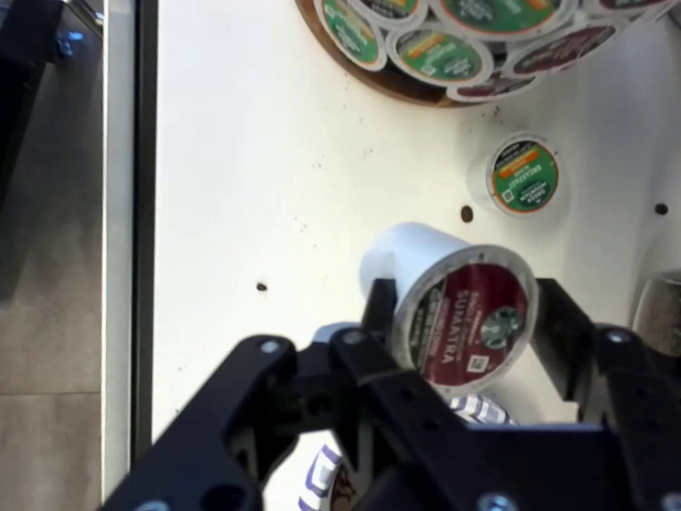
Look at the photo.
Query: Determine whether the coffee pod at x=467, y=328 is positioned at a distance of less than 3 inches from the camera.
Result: Nope.
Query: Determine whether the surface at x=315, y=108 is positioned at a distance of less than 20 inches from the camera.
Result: Yep.
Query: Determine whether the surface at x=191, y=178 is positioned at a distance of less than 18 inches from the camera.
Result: Yep.
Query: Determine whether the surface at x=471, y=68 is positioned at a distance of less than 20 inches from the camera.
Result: Yep.
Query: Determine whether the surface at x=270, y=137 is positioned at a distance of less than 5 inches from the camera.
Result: Nope.
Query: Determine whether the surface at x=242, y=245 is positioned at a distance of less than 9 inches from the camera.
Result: Nope.
